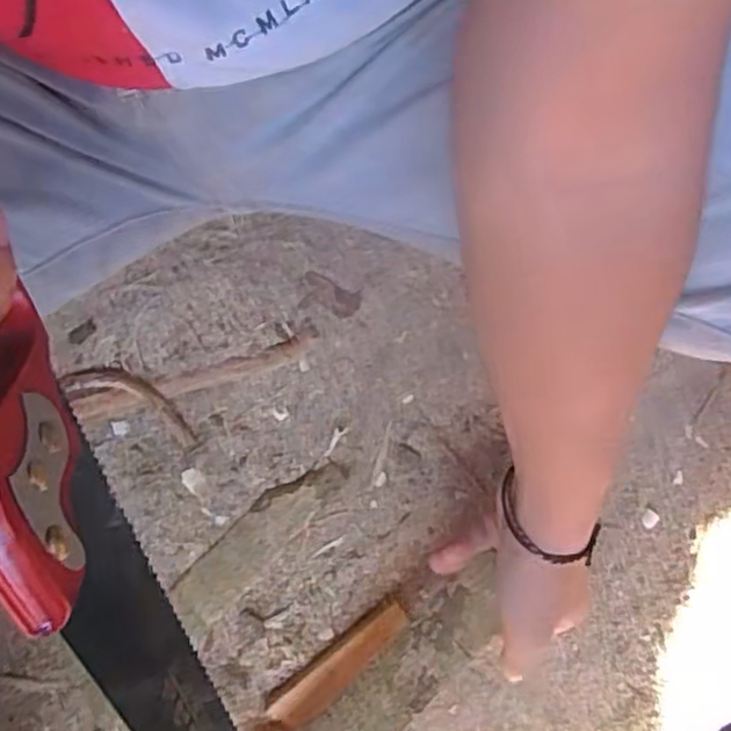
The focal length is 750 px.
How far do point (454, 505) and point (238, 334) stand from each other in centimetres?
20.4

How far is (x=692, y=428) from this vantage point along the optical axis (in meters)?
0.562

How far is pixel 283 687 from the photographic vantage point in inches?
20.96

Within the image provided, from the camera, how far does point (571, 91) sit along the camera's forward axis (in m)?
0.202

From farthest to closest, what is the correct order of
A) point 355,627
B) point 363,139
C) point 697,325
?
point 355,627 → point 363,139 → point 697,325

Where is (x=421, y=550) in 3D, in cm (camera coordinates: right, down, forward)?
(4.0, 13.3, 55.0)

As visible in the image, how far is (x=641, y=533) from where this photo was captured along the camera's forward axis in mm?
553

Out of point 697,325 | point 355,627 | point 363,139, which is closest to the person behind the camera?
point 697,325

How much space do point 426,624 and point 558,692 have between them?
13.8 centimetres

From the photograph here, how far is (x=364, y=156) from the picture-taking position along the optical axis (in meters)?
0.336

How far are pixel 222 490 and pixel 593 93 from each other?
16.92 inches

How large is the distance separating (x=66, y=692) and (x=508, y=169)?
0.479 m

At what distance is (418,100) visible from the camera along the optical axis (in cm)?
31.6

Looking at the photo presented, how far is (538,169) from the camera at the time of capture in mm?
228

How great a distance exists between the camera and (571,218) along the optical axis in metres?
0.236

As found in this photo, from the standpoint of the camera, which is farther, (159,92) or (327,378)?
(327,378)

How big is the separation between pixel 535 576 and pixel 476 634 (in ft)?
0.287

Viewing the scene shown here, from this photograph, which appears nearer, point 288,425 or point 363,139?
point 363,139

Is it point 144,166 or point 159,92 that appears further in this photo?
point 144,166

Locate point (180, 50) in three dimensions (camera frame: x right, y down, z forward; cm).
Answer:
(-6.6, -11.2, 26.3)

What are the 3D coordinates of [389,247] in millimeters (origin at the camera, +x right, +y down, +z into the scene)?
(18, -92, 583)

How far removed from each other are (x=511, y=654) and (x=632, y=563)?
167 millimetres

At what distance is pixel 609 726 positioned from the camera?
54.3 cm
